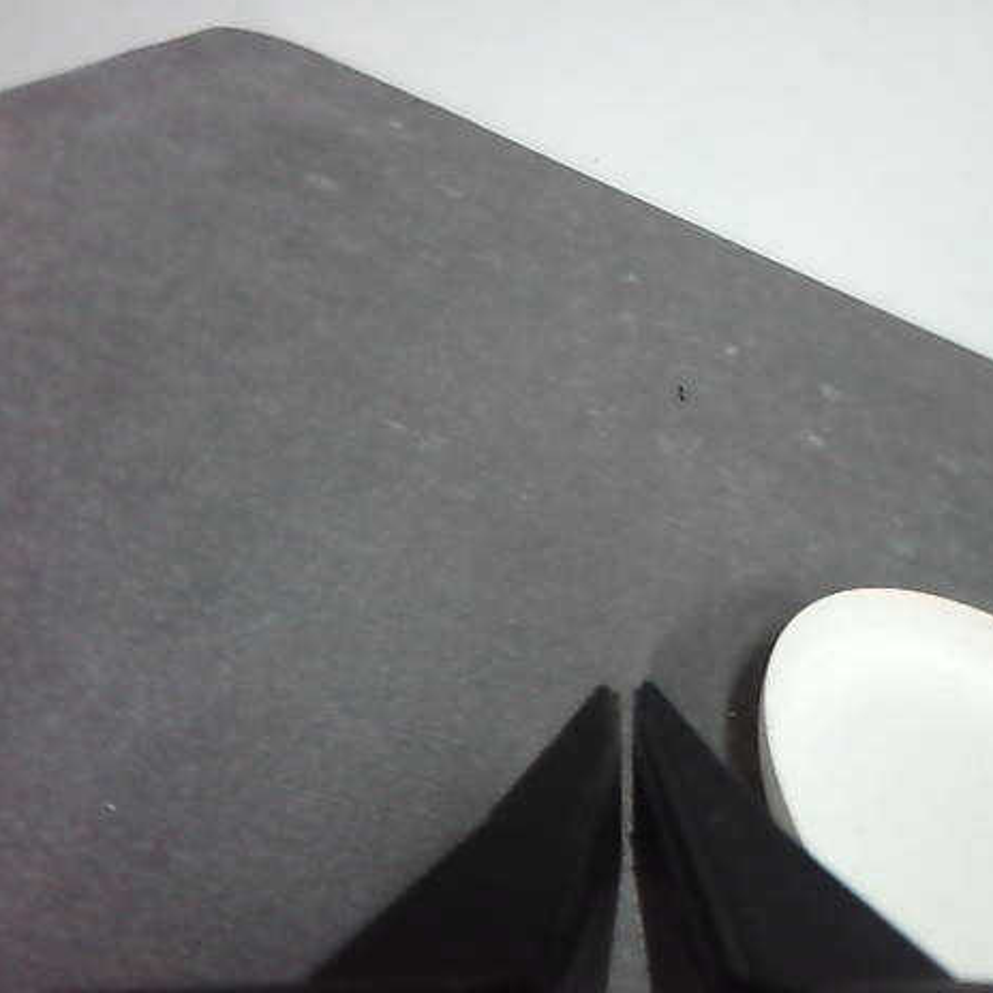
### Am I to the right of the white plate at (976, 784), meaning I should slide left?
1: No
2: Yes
1

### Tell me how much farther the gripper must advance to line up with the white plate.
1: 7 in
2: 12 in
1

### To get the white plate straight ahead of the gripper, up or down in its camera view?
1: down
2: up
1

